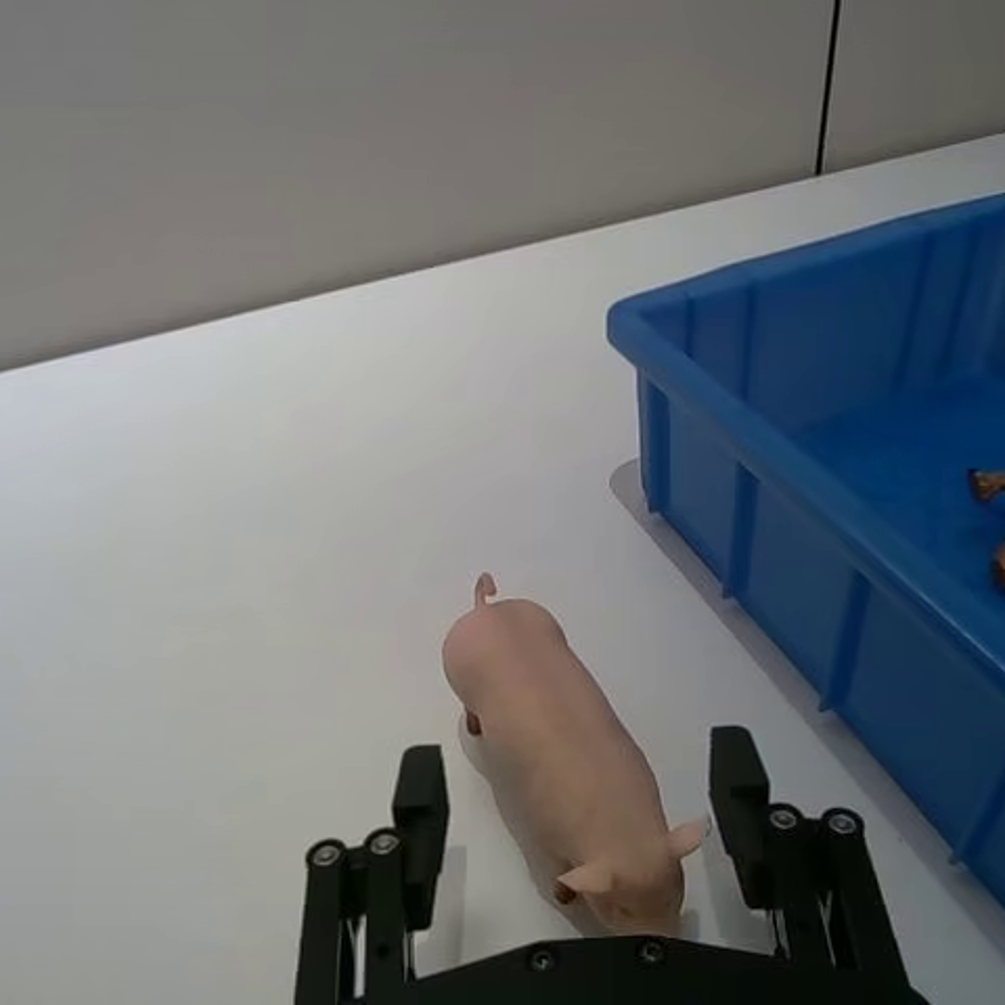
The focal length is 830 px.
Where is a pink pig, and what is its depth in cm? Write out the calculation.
Position in the image: (578, 775)
Endpoints: (454, 624), (678, 922)
Size in the image = √((678 − 454)² + (922 − 624)²) = 373 px
True size ≈ 7.6 cm
Depth = focal length × true size ÷ size in the image = 830 × 7.6 ÷ 373 = 16.9 cm
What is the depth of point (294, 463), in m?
0.310
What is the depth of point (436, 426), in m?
0.326
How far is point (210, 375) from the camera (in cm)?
36.2
